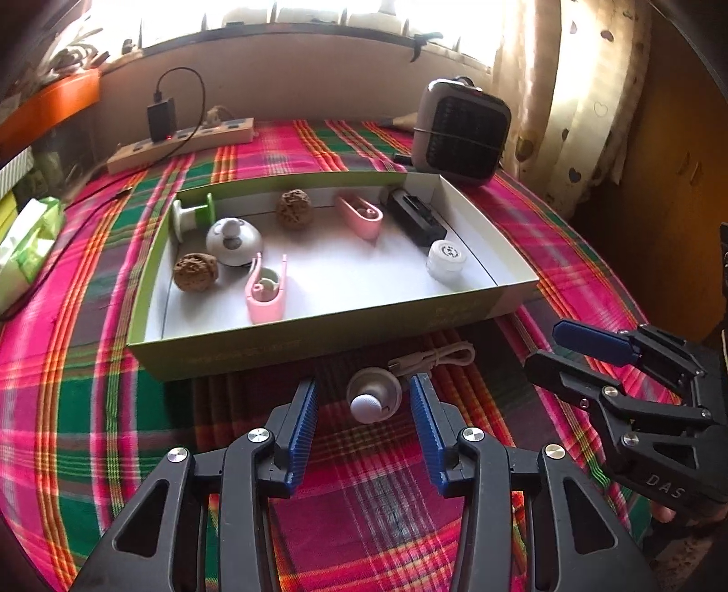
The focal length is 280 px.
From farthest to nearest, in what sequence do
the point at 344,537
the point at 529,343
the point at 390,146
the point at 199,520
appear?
the point at 390,146 → the point at 529,343 → the point at 344,537 → the point at 199,520

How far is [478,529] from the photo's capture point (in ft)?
0.14

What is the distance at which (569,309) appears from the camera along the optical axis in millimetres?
207

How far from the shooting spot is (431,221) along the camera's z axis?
0.21 m

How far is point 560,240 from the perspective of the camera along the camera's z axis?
295 millimetres

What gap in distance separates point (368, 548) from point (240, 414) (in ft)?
0.28

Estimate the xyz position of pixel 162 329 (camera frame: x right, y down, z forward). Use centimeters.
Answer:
(-11.6, 1.2, 13.1)

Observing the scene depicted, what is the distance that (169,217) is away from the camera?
156 millimetres

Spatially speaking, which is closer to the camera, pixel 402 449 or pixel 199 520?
pixel 199 520

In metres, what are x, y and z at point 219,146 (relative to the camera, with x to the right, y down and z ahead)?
(-0.212, -0.240, 0.322)

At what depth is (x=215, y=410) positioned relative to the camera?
11.7cm

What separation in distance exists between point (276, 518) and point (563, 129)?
975 millimetres

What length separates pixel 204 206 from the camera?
171 mm

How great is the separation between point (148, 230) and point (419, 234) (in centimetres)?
23.8

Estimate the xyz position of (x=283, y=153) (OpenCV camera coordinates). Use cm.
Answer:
(-10.5, -20.4, 31.4)

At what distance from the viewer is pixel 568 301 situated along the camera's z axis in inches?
8.46

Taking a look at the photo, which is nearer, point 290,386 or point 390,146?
point 290,386

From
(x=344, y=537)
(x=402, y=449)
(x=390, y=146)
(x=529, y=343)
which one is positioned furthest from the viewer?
(x=390, y=146)

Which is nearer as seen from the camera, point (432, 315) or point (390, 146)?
point (432, 315)

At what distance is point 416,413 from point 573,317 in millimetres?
199

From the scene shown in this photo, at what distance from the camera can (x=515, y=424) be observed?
135 millimetres

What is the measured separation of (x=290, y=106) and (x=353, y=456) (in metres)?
0.59
